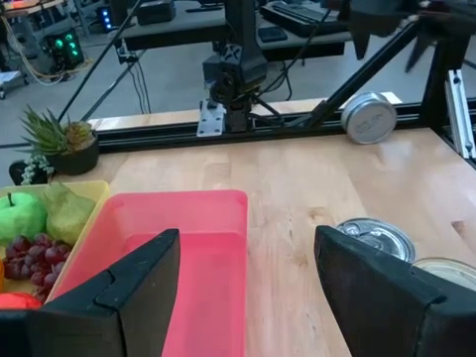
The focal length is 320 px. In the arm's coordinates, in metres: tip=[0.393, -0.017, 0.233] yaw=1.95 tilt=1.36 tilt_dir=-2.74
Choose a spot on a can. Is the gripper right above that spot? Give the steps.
Can: at (375, 232)
Spot straight below the gripper: below the image
Offset right in the image: about 0.151 m
Offset up in the image: about 0.194 m
Image right, in the arm's axes = (cos(yaw), sin(yaw)) = (cos(1.95), sin(1.95)) = (-0.370, 0.929)
Image up, in the arm's axes = (-sin(yaw), cos(yaw)) = (-0.929, -0.370)
Move = offset right * image right + offset up * image up = 0.151 * (-0.370, 0.929) + 0.194 * (-0.929, -0.370) = (-0.236, 0.068) m
Goal = tip + move = (0.393, -0.017) + (-0.236, 0.068) = (0.157, 0.051) m
Length of the move = sqrt((-0.236)^2 + 0.068^2) = 0.246 m
Lined up (within 0.02 m)? 0.246 >= 0.02, so no
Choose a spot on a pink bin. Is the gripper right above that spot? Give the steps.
Pink bin: at (207, 213)
Spot straight below the gripper: below the image
Offset right in the image: about -0.043 m
Offset up in the image: about 0.264 m
Image right, in the arm's axes = (cos(yaw), sin(yaw)) = (cos(1.95), sin(1.95)) = (-0.370, 0.929)
Image up, in the arm's axes = (-sin(yaw), cos(yaw)) = (-0.929, -0.370)
Move = offset right * image right + offset up * image up = -0.043 * (-0.370, 0.929) + 0.264 * (-0.929, -0.370) = (-0.229, -0.138) m
Goal = tip + move = (0.393, -0.017) + (-0.229, -0.138) = (0.164, -0.155) m
Length of the move = sqrt((-0.229)^2 + (-0.138)^2) = 0.267 m
Lined up (within 0.02 m)? 0.267 >= 0.02, so no
